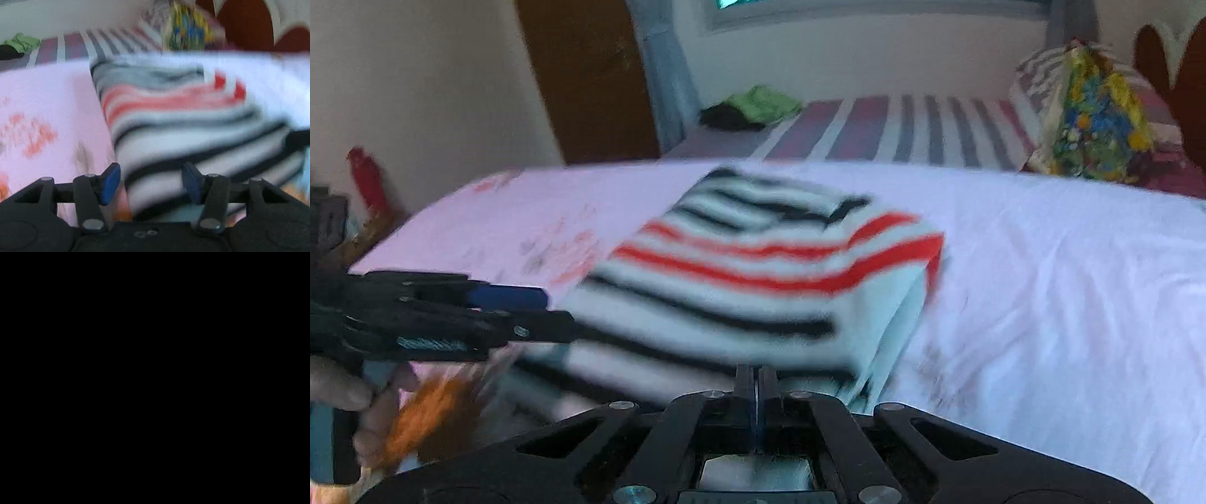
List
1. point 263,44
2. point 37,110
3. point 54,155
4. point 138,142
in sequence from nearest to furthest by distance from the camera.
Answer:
point 138,142, point 54,155, point 37,110, point 263,44

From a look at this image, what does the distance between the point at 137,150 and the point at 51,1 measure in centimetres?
186.5

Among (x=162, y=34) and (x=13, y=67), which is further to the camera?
(x=162, y=34)

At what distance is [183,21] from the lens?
1.303m

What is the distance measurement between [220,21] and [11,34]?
1.966m

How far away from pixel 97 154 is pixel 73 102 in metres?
0.116

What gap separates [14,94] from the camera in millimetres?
297

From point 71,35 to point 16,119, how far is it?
1.613m

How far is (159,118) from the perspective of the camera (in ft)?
0.678

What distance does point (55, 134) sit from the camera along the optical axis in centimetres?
24.0

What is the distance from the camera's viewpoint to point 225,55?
57.5 cm

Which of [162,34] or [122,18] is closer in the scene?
[162,34]

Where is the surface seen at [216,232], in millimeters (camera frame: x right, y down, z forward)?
(21, 36, 58)

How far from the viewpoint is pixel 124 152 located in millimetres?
177

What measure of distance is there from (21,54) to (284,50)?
1899mm

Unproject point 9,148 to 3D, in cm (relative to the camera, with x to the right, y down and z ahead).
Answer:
(-18.9, 3.2, 20.7)

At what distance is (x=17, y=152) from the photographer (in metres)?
0.206

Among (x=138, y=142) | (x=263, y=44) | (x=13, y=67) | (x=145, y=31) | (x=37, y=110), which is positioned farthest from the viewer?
(x=145, y=31)

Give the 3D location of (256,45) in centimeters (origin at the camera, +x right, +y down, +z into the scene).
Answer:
(80.9, -63.1, 132.5)

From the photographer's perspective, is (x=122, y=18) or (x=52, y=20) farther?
(x=122, y=18)

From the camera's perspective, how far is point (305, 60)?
72.9 cm

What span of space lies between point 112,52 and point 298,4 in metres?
1.379

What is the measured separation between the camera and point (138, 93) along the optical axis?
0.241 m
